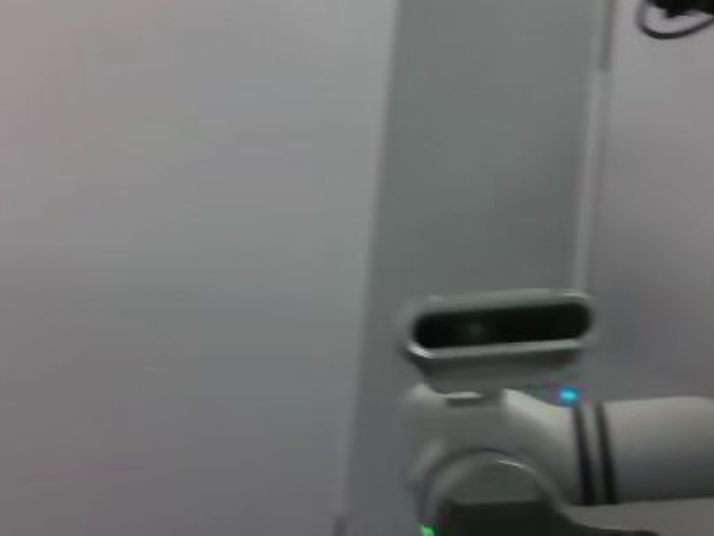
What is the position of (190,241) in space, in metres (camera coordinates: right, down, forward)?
(-0.142, -0.023, 0.908)

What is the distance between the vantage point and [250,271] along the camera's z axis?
0.92 meters

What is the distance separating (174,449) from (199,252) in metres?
0.17

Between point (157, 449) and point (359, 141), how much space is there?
32.0 cm

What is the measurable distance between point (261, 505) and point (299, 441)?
0.206ft

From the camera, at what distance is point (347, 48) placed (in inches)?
37.06

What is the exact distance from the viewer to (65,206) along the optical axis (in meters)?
0.89

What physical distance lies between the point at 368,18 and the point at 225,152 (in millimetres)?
174

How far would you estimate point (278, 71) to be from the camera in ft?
3.04

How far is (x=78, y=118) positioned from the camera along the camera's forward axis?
0.89 m

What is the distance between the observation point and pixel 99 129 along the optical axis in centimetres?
89.6

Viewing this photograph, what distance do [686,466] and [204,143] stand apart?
48.3 centimetres

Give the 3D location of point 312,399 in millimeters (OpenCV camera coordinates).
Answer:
(-39, 115, 932)

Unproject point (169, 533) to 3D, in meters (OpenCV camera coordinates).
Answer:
(-0.158, 0.224, 0.897)

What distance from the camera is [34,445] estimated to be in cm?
88.0

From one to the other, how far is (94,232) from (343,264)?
218 millimetres

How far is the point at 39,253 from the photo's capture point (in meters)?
0.88

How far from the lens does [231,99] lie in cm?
91.7
